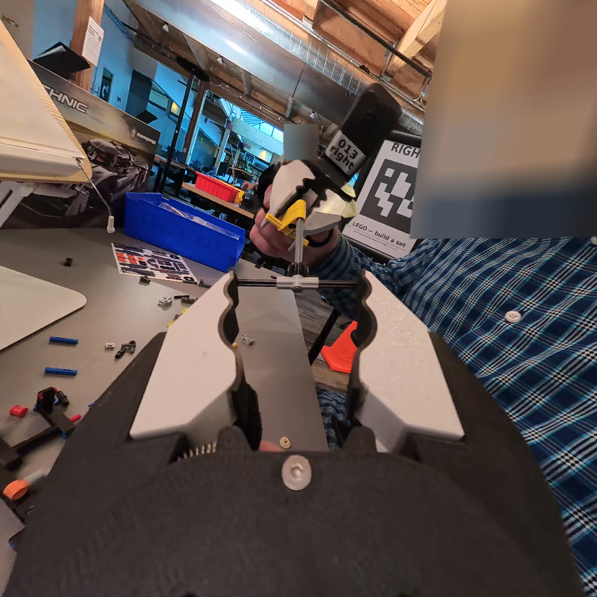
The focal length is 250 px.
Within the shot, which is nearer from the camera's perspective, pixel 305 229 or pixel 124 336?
pixel 305 229

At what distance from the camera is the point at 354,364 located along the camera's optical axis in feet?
0.25

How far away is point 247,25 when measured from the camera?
3021 mm

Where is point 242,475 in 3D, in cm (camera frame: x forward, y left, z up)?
(4.9, 1.1, -3.4)

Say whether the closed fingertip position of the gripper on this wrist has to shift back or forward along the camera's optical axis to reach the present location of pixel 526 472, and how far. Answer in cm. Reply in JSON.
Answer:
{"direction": "back", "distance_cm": 9.9}

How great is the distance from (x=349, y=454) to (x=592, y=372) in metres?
0.21

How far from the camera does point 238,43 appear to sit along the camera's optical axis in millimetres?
3419

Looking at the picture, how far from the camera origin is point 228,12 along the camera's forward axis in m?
3.21

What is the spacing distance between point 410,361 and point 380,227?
2.217 ft

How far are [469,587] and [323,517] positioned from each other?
2.2cm

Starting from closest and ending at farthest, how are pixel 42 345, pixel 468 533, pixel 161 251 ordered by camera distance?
1. pixel 468 533
2. pixel 42 345
3. pixel 161 251

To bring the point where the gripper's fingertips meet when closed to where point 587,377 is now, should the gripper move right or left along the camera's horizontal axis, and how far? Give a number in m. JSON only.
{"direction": "right", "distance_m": 0.188}

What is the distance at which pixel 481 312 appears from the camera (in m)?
0.24

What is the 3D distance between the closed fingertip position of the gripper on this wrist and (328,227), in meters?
0.08

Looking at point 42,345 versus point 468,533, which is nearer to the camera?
point 468,533

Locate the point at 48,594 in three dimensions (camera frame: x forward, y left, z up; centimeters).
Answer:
(3.7, 3.7, -4.4)

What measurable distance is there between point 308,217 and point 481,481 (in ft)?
0.57

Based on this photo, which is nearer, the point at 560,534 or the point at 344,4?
the point at 560,534

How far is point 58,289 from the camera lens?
34.7 centimetres

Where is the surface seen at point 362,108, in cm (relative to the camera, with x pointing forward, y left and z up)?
(23.9, -6.1, 18.1)

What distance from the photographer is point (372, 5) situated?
299.6 centimetres

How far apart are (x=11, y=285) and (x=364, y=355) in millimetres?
452

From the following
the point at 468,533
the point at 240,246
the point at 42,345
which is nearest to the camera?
the point at 468,533

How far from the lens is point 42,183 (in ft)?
1.46

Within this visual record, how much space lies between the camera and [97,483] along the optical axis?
0.05 m

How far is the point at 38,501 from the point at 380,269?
0.45 m

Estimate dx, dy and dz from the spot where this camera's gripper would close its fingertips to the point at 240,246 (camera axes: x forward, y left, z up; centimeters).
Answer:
(67.6, 19.2, 15.6)
